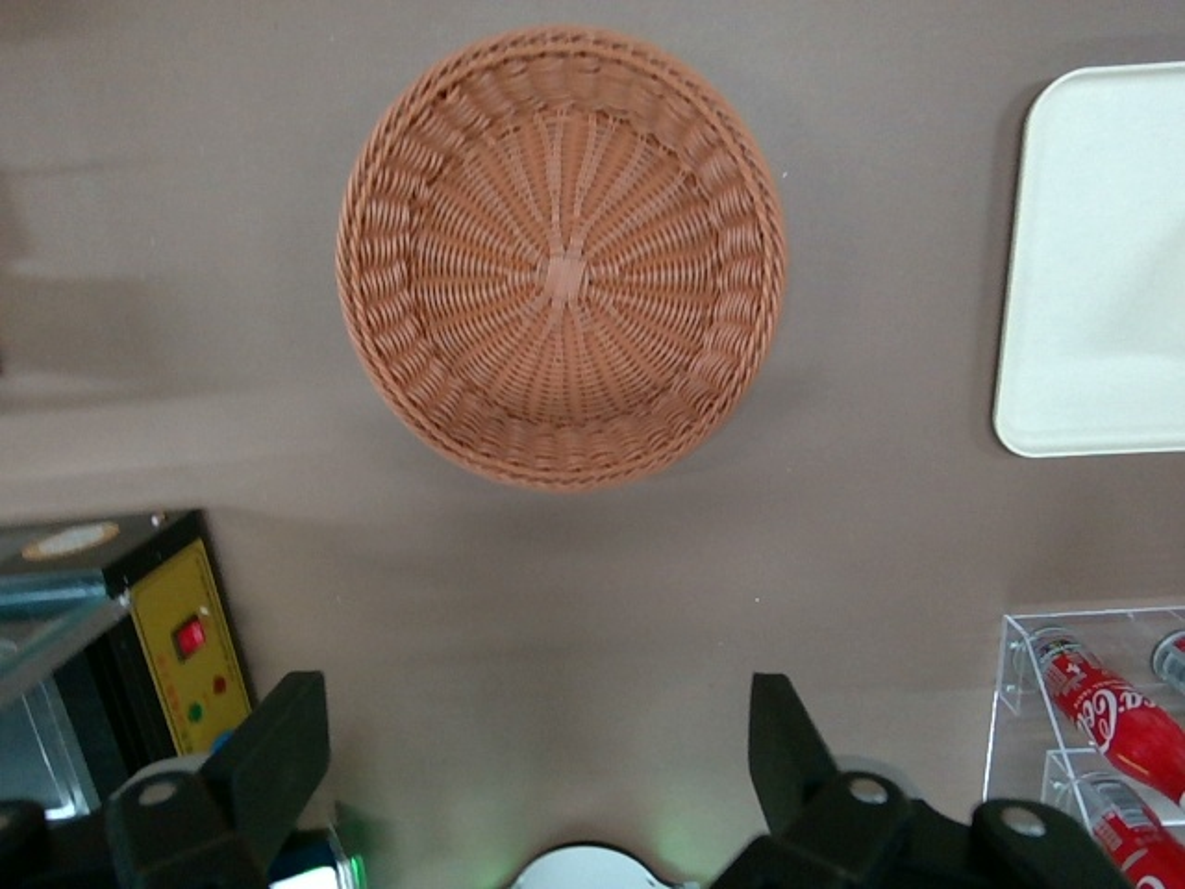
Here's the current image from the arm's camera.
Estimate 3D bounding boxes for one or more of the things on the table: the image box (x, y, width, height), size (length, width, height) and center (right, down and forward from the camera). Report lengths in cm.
- round wicker basket: [337, 28, 450, 463], [28.4, 28.0, 5.5], [-2.0, -11.8, 49.5] cm

